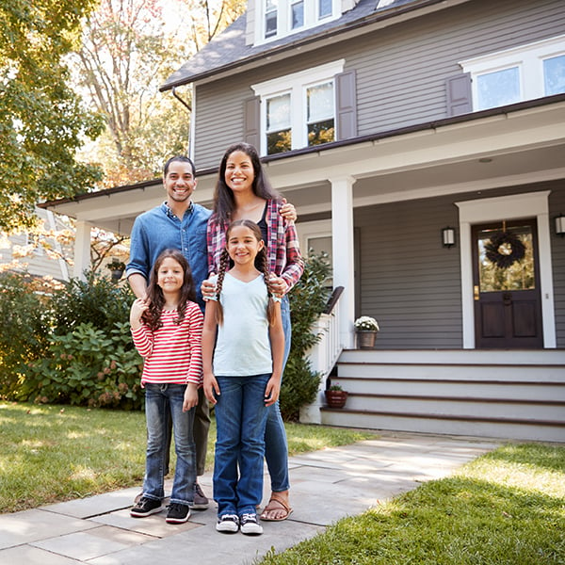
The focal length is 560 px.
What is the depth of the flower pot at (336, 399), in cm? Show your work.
Opposite edges: (325, 396), (347, 396)
Real size ~ 25.9 cm
Apparent size = 347 - 325 = 22 px
Distance = focal length * real size / apparent size = 560 * 25.9 / 22 = 659.3 cm
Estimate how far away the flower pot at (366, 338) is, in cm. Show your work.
Opposite edges: (356, 339), (376, 339)
Real size ~ 26.3 cm
Apparent size = 376 - 356 = 20 px
Distance = focal length * real size / apparent size = 560 * 26.3 / 20 = 736.4 cm
